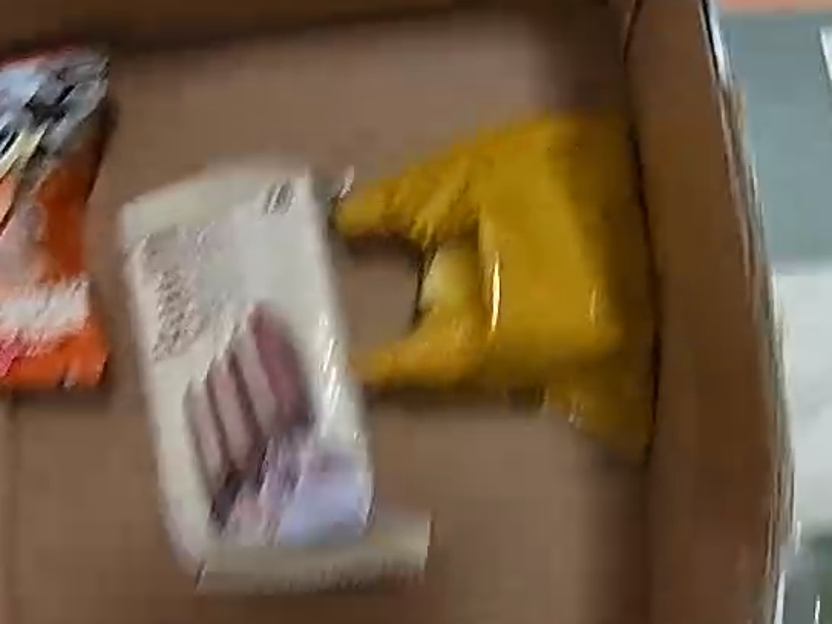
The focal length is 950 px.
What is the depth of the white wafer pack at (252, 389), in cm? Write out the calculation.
Physical size ≈ 6.2 cm
Opposite edges: (147, 421), (348, 360)
Size in pixels = √((348 - 147)² + (421 - 360)²) = 210 px
Depth = focal length · physical size / size in pixels = 950 · 6.2 / 210 = 28.0 cm
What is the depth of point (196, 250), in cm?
26.9
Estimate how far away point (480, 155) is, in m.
0.262
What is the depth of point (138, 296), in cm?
27.6
